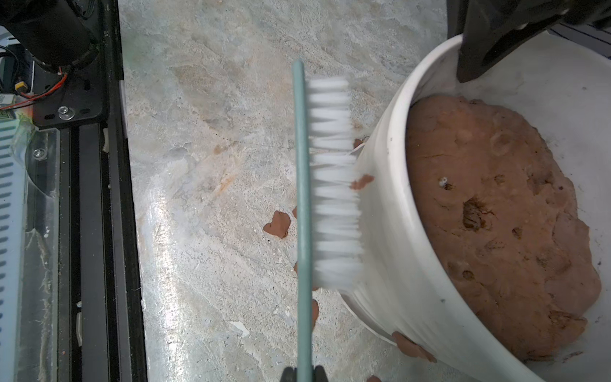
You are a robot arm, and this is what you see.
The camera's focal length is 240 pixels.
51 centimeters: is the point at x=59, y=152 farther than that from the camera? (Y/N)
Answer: N.
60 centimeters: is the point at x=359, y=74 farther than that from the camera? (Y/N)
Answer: N.
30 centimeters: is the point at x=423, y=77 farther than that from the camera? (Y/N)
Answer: N.
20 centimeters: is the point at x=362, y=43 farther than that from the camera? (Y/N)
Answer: Y.
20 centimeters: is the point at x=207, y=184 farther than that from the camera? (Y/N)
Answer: Y.
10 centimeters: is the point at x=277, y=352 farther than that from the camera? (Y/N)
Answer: Y.
